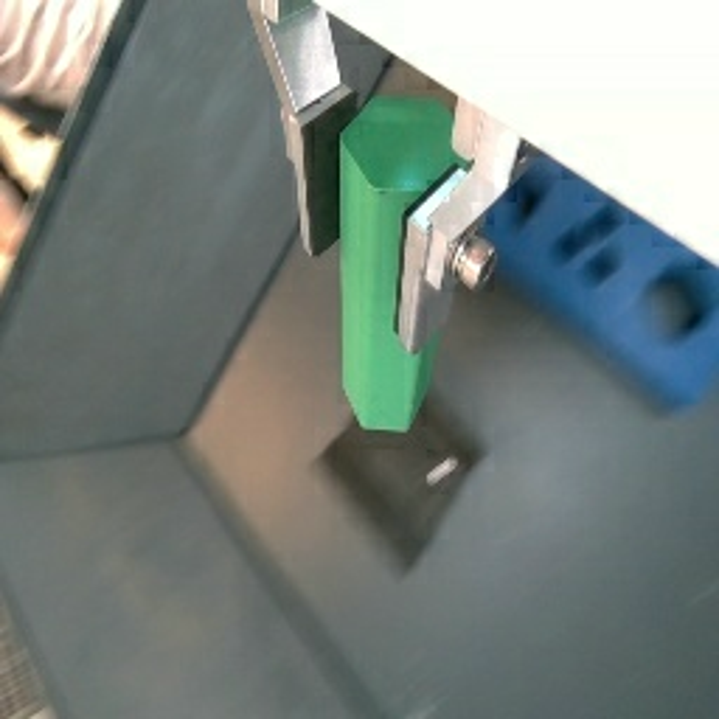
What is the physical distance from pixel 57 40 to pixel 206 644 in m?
0.746

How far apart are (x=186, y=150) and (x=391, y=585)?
0.387 m

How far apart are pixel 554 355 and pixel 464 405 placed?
8.7 cm

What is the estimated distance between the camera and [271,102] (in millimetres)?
444

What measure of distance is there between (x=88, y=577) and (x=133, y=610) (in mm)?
56

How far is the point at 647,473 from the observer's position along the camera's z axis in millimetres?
363

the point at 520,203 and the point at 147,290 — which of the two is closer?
the point at 520,203

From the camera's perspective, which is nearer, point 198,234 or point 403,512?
point 403,512

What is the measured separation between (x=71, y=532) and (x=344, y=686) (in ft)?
1.027

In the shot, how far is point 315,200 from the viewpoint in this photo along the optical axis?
14.9cm

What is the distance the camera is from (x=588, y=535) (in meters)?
0.377

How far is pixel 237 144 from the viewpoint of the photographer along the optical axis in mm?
448

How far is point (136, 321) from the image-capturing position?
18.84 inches

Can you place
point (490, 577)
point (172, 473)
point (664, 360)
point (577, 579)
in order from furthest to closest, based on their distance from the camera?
point (172, 473) > point (490, 577) > point (577, 579) > point (664, 360)

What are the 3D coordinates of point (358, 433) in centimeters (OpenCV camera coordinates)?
(0.7, 5.7, 44.9)

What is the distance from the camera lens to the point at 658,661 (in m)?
0.354

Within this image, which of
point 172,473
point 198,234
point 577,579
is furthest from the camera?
point 172,473

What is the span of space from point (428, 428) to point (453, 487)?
0.047 m

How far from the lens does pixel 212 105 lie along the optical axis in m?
0.432

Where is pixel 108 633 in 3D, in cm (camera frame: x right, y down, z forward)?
(-23.9, 20.2, 42.6)

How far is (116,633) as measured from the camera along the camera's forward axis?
1.402ft

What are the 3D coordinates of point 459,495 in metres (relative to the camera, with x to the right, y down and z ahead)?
(0.103, 0.097, 0.416)

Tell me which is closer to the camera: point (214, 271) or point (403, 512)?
point (403, 512)
